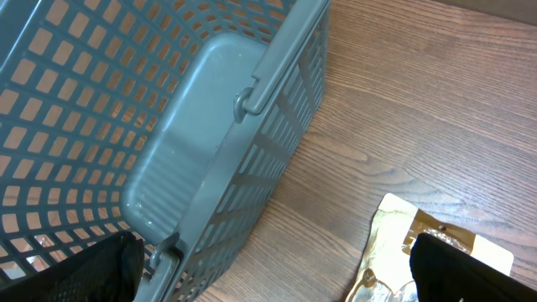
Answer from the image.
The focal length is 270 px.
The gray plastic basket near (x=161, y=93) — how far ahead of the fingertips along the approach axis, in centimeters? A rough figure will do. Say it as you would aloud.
Thirty-six centimetres
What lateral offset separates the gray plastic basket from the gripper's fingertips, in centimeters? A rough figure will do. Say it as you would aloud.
Eighteen centimetres to the left
